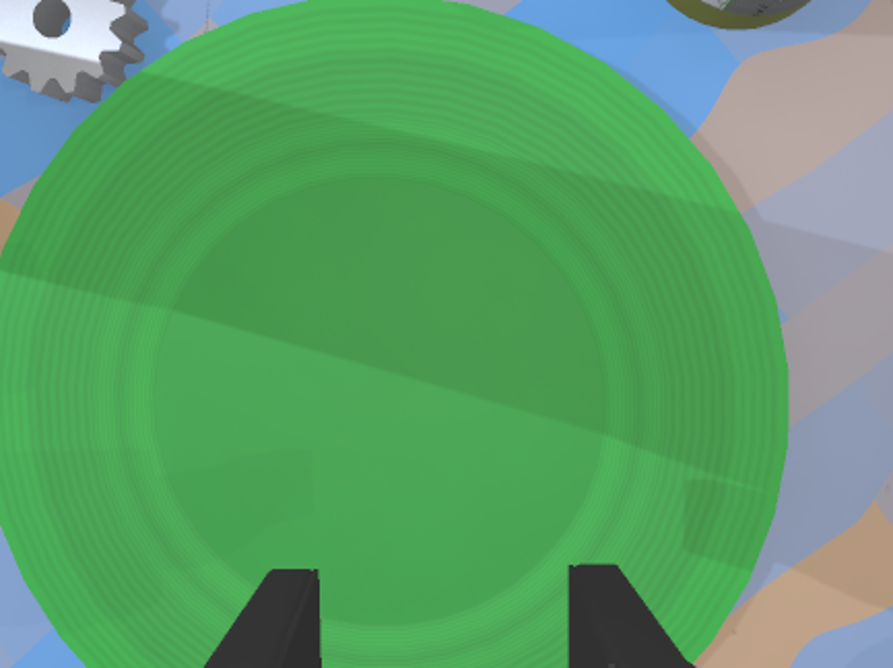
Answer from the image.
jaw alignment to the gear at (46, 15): Left 13.1 centimetres, up 14.1 centimetres
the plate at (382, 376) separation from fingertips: 13.1 centimetres
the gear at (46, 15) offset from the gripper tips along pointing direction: 12.9 centimetres
